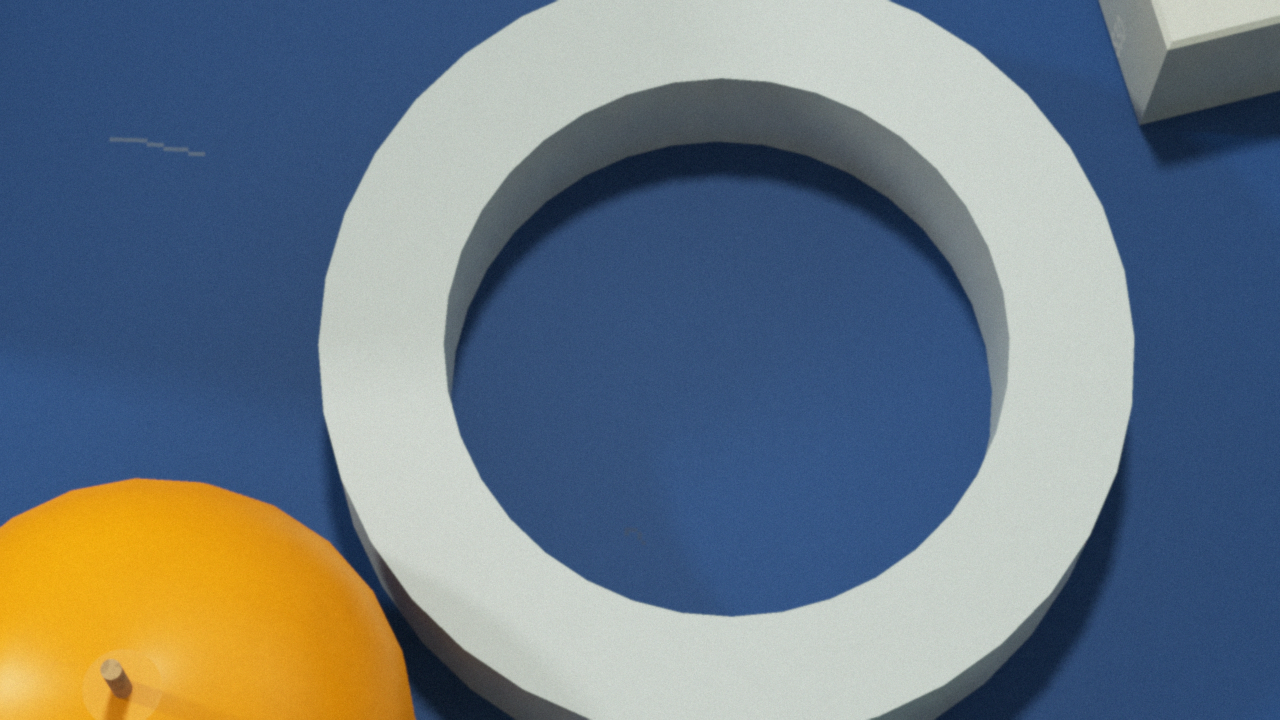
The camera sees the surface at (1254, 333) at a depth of 510 mm.
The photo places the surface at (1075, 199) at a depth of 490 mm.
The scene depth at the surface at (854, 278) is 512 mm.
